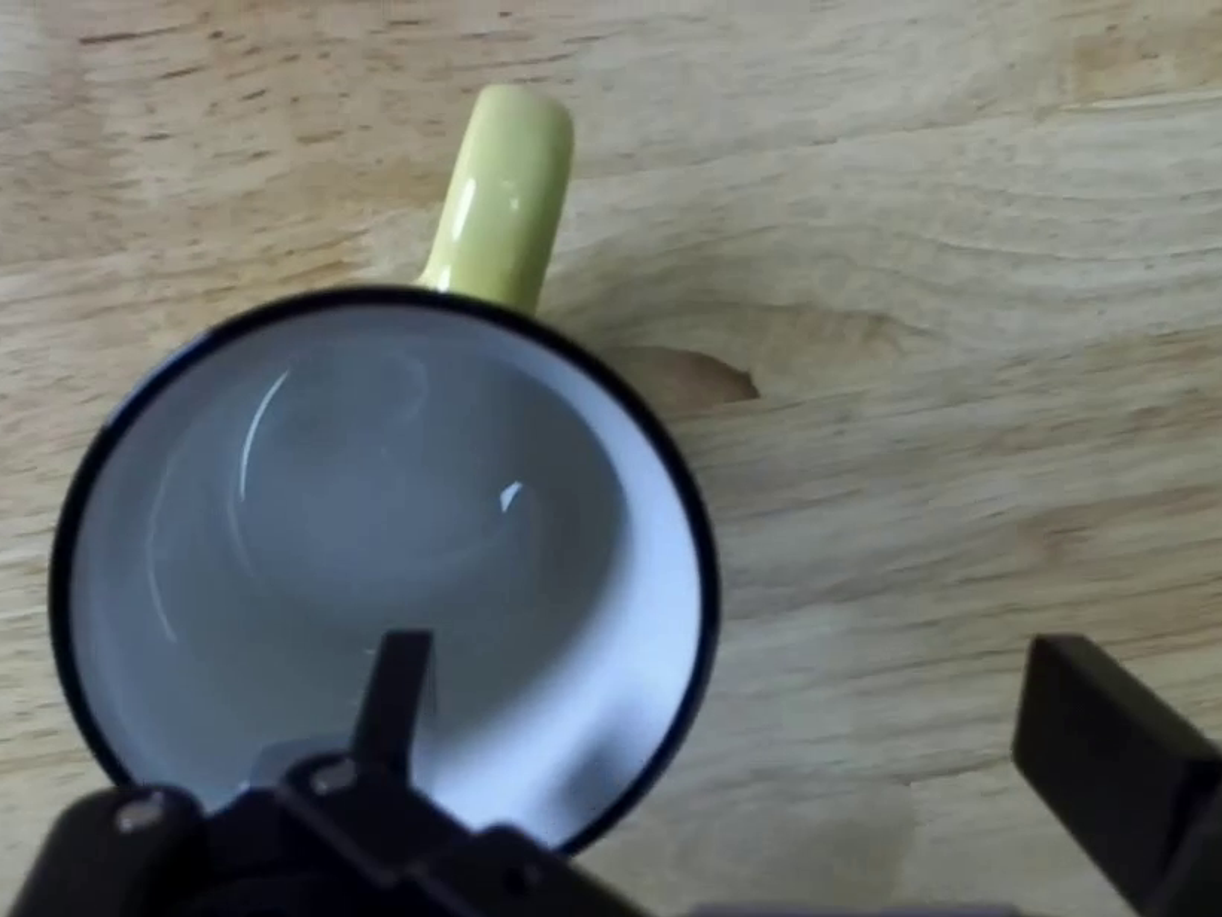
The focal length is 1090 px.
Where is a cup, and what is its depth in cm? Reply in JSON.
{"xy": [381, 466], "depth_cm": 23.1}
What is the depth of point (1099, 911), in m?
0.29
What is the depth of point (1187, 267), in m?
0.24
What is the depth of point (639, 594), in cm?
19.0
